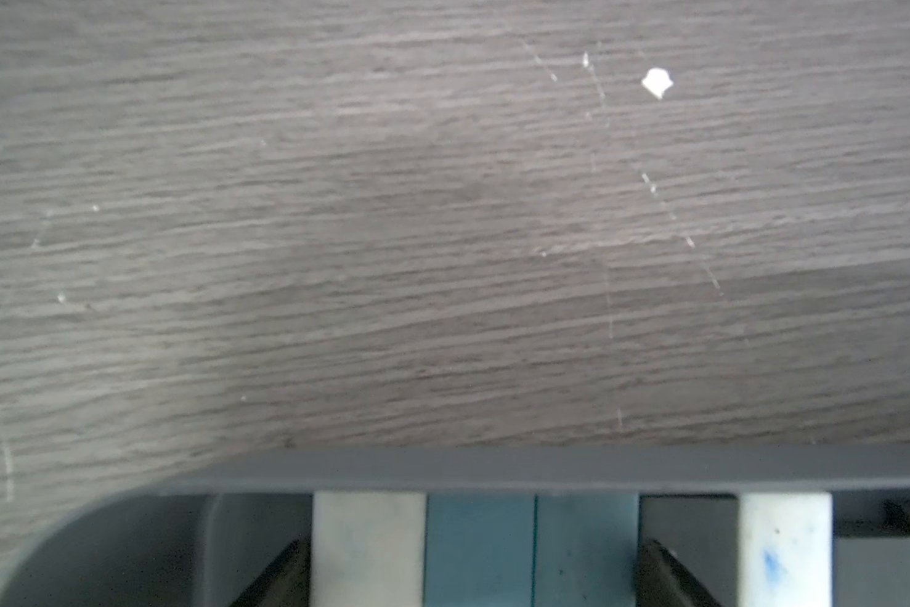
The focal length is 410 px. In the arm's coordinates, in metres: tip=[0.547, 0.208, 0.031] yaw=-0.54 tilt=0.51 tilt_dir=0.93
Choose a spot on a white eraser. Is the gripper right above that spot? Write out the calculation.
White eraser: pixel (365, 584)
Spot straight below the gripper: (486, 559)
Gap right in the image ≈ -0.024 m
Gap up in the image ≈ 0.002 m
Image right, in the arm's axes = (cos(yaw), sin(yaw)) = (cos(-0.54), sin(-0.54)) = (0.858, -0.514)
Image up, in the arm's axes = (-sin(yaw), cos(yaw)) = (0.514, 0.858)
Move = gap right × image right + gap up × image up = -0.024 × (0.858, -0.514) + 0.002 × (0.514, 0.858) = (-0.020, 0.014) m
Target = tip + move = (0.547, 0.208) + (-0.020, 0.014) = (0.527, 0.222) m
Distance to move = √((-0.020)² + 0.014²) = 0.024 m
Lined up (within 0.02 m)? 0.024 ≥ 0.02, so no
